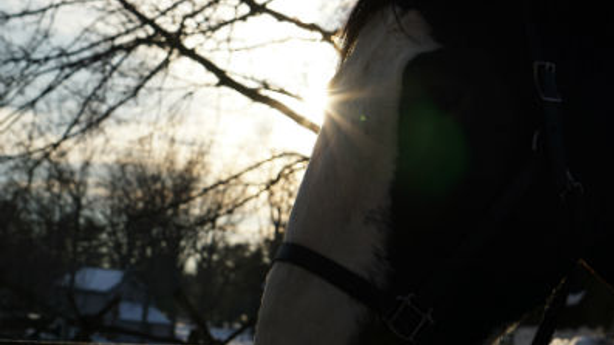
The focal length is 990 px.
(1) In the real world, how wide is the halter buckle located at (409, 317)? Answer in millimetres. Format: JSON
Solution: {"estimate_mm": 40}
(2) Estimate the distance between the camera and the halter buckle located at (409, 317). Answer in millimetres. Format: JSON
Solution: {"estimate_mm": 1090}
